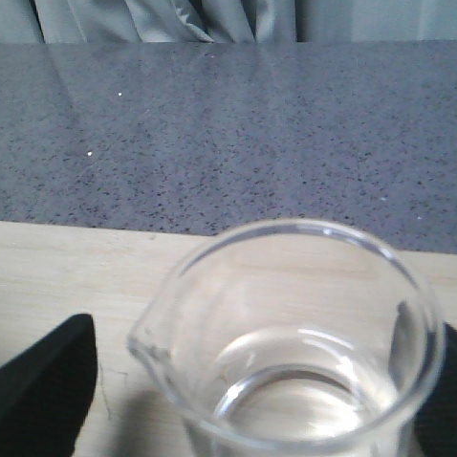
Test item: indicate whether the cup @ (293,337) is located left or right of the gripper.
right
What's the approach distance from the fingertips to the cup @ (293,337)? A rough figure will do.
about 1 in
